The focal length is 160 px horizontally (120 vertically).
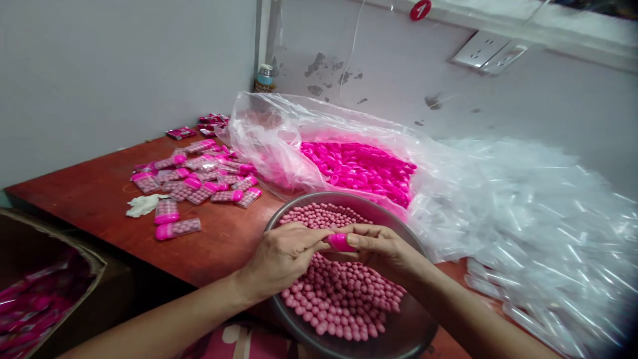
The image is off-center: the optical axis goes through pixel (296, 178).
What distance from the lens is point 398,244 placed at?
17.7cm

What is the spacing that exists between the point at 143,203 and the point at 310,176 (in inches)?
14.78

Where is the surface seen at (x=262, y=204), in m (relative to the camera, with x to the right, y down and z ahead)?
(-0.088, 0.091, 0.402)

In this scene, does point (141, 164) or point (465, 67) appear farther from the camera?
point (465, 67)

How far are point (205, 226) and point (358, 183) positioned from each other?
0.397 meters

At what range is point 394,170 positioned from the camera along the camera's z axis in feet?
1.559

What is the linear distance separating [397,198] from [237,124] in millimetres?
531

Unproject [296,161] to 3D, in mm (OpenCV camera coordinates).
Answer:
(0, -58, 405)

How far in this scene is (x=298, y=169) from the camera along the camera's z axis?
39.7 centimetres

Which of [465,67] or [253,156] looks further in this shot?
[465,67]

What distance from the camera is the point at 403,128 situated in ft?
1.577

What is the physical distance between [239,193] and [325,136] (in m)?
0.379

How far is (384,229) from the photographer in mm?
209

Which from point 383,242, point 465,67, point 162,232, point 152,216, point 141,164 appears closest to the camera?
point 383,242

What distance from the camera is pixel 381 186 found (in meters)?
0.433

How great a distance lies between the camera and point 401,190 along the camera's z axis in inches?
16.87

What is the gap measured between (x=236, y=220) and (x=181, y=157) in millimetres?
275

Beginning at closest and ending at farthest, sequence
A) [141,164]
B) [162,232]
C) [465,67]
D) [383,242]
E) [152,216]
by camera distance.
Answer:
[383,242]
[162,232]
[152,216]
[141,164]
[465,67]

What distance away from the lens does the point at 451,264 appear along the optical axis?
1.281ft

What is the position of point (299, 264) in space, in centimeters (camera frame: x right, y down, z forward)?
(0.3, 12.3, 16.7)

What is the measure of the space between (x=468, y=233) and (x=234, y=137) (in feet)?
2.166

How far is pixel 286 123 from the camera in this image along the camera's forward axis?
494mm
